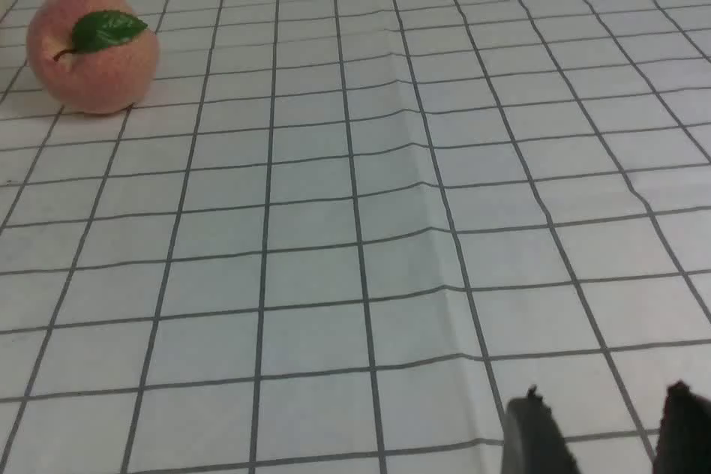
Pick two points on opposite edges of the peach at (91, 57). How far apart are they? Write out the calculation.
Physical span ≈ 7.6 cm
Edges: (28, 57), (157, 57)
Span in pixels = 157 − 28 = 129 px
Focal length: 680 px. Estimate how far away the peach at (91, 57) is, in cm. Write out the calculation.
Distance from the camera = focal length × physical span ÷ span in pixels = 680 × 7.6 ÷ 129 = 40.1 cm
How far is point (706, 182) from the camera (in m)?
0.35
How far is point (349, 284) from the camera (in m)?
0.32
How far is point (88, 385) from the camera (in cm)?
29.1
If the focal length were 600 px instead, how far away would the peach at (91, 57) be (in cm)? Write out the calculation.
Distance from the camera = focal length × physical span ÷ span in pixels = 600 × 7.6 ÷ 129 = 35.3 cm
